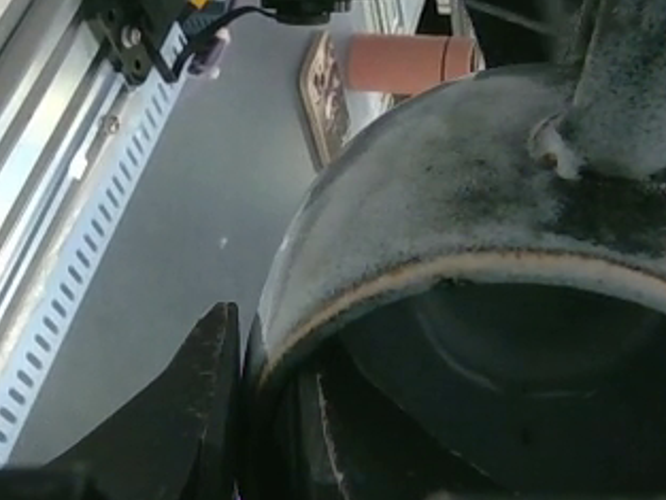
Q1. Give the depth of point (428, 81) relative to the camera. I need it in cm. Just the number.
A1. 89.5

Q2. Does the camera see point (343, 175) at a greater distance than point (392, 292)?
A2. Yep

Q3. is point (94, 7) closer than 70 cm to the camera
A3. Yep

Q4. How long would a straight line from point (73, 158) to point (454, 52) be in cm? Just the number.
A4. 53.2

Q5. As seen in the photo, which lies farther from the camera: point (73, 158) or point (454, 52)?
A5. point (454, 52)

Q6. Between point (392, 292) and point (343, 175), what's the distance in cm? Just the number.
A6. 2.9

